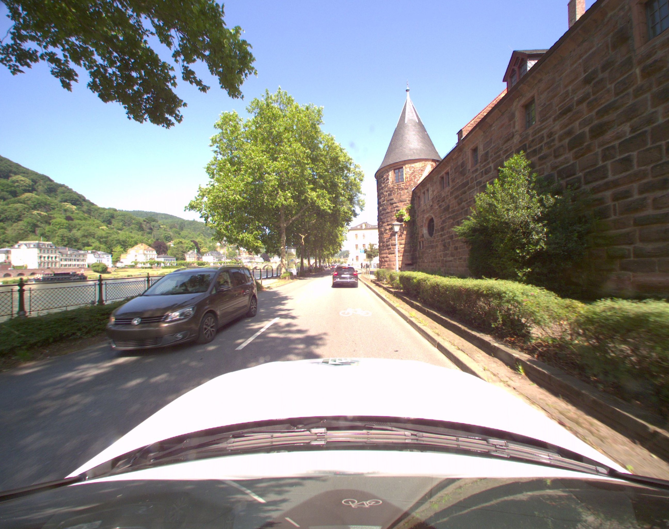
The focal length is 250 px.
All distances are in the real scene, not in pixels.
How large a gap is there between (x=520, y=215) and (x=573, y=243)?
1.81 meters

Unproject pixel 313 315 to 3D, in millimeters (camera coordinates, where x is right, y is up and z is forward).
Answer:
(-786, -1574, 7599)

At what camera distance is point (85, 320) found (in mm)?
5803

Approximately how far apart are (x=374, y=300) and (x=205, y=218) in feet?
73.5

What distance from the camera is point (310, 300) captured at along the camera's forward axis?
11.0m

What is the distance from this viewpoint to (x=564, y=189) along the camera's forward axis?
8.82 metres

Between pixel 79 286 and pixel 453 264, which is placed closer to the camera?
pixel 79 286

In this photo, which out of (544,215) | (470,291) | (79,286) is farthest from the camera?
(79,286)

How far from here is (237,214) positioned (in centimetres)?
2562

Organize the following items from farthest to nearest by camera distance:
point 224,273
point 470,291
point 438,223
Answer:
1. point 438,223
2. point 224,273
3. point 470,291

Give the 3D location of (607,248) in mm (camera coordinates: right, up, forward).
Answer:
(7990, 419, 7444)

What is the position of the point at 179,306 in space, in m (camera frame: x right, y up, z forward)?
(-3.18, -0.87, 4.99)

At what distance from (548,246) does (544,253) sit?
1.60 ft

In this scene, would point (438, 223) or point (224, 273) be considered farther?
point (438, 223)

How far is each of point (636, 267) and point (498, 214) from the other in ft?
12.0

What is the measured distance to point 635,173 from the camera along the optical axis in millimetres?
6679

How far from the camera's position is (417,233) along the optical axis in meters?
25.3

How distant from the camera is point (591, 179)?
25.7 feet

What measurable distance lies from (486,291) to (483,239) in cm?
741

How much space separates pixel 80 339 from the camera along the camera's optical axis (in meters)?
5.67

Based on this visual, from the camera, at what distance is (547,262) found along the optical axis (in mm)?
9611

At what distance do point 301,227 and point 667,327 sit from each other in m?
41.3
